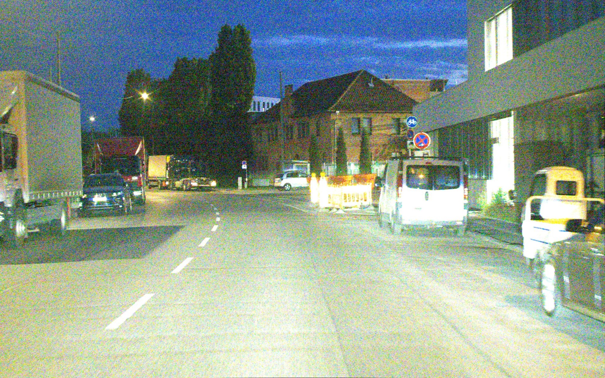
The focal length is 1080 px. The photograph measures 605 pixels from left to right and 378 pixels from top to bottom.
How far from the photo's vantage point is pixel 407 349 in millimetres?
9697

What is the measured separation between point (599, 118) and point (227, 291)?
18.1 metres

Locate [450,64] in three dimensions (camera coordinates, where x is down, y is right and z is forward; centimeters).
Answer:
(-428, 536, 3865)

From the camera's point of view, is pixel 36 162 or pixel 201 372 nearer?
pixel 201 372

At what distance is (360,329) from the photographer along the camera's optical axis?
10.9 meters

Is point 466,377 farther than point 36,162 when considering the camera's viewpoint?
No

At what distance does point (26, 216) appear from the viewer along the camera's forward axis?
23.3 m

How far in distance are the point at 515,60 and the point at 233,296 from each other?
24.8 meters

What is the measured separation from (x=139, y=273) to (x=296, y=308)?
5473 mm

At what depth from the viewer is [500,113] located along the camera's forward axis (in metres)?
38.6

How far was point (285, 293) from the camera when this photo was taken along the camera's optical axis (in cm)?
1423

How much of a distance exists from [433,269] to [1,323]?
28.1 ft

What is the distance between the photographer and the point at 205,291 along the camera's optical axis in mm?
14416

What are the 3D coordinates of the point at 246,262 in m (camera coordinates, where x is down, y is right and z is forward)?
(1.37, -0.96, 19.29)

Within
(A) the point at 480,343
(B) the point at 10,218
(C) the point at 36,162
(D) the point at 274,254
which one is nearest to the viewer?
(A) the point at 480,343

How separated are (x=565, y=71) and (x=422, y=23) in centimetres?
967

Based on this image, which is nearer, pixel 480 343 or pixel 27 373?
pixel 27 373

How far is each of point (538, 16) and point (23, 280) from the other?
2162cm

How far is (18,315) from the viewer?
12.2 m

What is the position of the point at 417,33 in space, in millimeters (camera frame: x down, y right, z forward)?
(-5377, 4162, 38603)

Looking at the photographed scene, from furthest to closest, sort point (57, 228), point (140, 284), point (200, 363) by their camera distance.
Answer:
point (57, 228) > point (140, 284) > point (200, 363)

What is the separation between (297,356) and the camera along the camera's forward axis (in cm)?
943

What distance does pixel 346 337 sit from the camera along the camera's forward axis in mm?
10366
